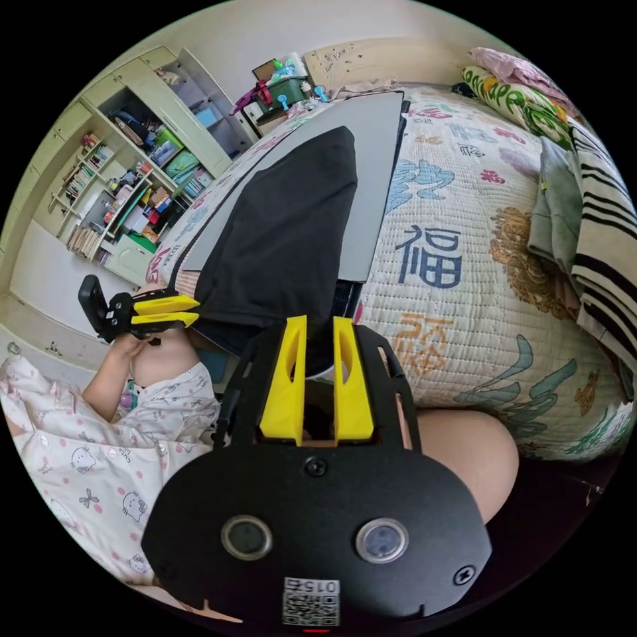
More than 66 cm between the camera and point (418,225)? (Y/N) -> N
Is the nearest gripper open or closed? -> Slightly open
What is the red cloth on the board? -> The cloth on the board is black, not red, and it looks like a folded garment.
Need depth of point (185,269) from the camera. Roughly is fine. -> 52 cm
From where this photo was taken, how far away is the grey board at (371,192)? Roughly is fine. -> 33 cm
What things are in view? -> In view are two black grippers with yellow fingers, a black cloth on a grey board, a bed with a patterned quilt, striped fabric, pillows, shelves of books and a person in patterned clothes.
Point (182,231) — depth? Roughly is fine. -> 77 cm
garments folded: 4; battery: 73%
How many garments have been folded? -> 4 garments have been folded.
